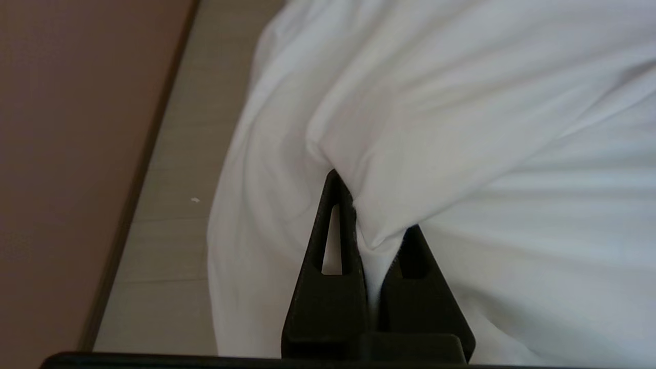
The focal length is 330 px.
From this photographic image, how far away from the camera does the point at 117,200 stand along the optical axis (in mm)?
1011

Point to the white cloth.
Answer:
[435, 127]

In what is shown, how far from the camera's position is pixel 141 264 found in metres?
0.988

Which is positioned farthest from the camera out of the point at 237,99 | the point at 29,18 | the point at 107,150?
the point at 237,99

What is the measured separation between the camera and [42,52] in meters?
0.804

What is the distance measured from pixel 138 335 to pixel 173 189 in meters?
0.449

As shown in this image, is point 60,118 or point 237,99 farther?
point 237,99

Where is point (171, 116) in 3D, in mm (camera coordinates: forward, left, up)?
(1288, 608, 280)

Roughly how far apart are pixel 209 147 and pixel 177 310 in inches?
21.83

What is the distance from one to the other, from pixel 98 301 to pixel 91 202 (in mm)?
274

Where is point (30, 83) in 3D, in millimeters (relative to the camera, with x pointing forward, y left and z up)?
(770, 692, 245)

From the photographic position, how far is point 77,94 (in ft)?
2.922

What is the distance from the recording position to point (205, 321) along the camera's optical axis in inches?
34.63

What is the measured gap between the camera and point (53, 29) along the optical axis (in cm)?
83.5

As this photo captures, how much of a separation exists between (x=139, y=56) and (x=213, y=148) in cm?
40.7

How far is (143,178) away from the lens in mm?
1132

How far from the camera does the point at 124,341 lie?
0.884m

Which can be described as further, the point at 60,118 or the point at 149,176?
the point at 149,176
